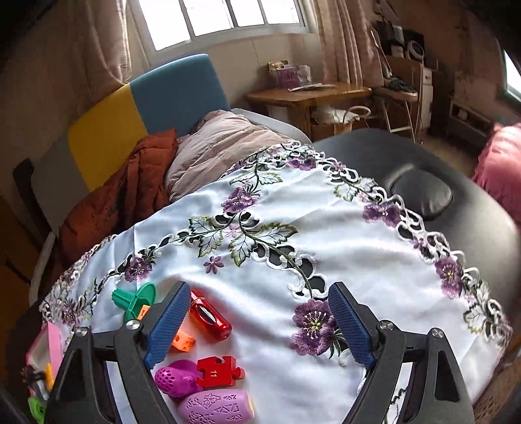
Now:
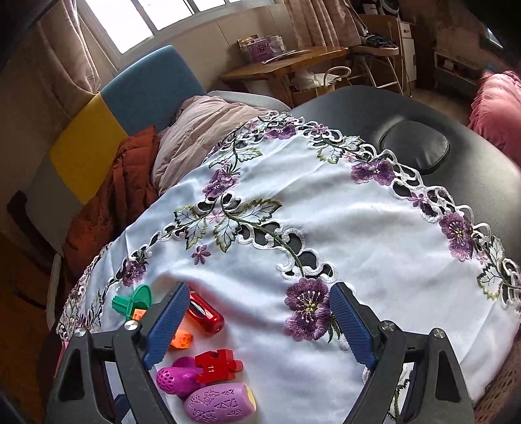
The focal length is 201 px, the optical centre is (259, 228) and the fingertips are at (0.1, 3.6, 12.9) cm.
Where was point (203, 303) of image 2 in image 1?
[213, 310]
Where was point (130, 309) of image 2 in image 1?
[133, 304]
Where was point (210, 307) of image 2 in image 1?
[220, 315]
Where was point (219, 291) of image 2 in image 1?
[230, 301]
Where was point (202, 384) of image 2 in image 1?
[200, 387]
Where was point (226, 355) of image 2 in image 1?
[231, 362]
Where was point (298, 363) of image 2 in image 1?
[299, 375]
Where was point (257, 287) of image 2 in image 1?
[267, 303]
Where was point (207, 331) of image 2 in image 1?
[214, 337]
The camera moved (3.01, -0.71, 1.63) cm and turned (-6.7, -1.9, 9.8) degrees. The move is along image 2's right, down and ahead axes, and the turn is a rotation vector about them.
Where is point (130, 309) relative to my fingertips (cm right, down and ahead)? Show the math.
Same point in image 1: (133, 304)
Lens distortion: too large to triangulate
Depth ~ 20.2 cm
Right of the camera ~ -16.5 cm
Down from the camera ~ 10.4 cm
Offset = (right, down, depth) - fingertips = (-16.5, 10.4, 20.2) - (0.1, 3.6, 12.9) = (-16.6, 6.8, 7.3) cm
Between the fingers? no
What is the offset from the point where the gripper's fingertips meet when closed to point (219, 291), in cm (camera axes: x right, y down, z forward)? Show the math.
Same point in image 1: (230, 301)
Lens distortion: small
Corrected for the turn = (230, 301) rotated by (6.7, 1.9, -9.8) degrees = (248, 278)
Parallax in x = 248 - 219 = 29 px
Pixels from centre = 248 - 259 = -11 px
Depth = (focal length * move right - pixels from centre * move ahead) / parallax = (201 * 3.01 - (-11) * 1.63) / 29 = (605.01 - (-17.93)) / 29 = 622.94 / 29 = 21.5 cm
Right of the camera ~ -4.4 cm
Down from the camera ~ 7.1 cm
Offset = (right, down, depth) - fingertips = (-4.4, 7.1, 21.5) - (0.1, 3.6, 12.9) = (-4.5, 3.5, 8.6) cm
Between the fingers? no
